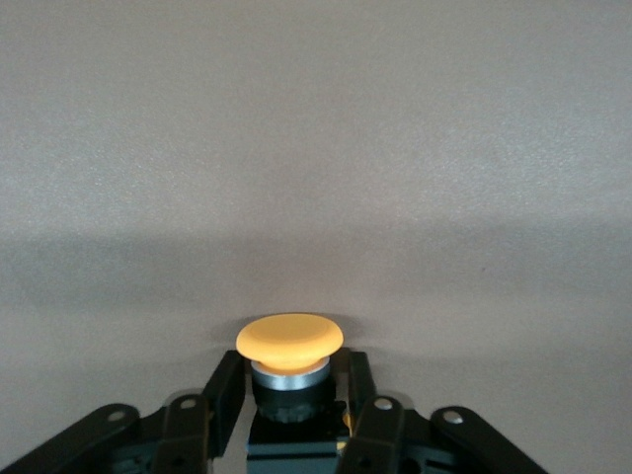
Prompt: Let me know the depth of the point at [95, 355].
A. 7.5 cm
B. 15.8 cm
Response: B

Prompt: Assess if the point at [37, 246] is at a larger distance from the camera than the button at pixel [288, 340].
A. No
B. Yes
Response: B

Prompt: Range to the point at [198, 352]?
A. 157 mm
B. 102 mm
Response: A

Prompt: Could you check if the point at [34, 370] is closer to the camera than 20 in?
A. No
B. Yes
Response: B

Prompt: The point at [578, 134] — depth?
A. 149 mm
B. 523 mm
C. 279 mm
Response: A

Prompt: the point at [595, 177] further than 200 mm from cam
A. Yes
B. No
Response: B

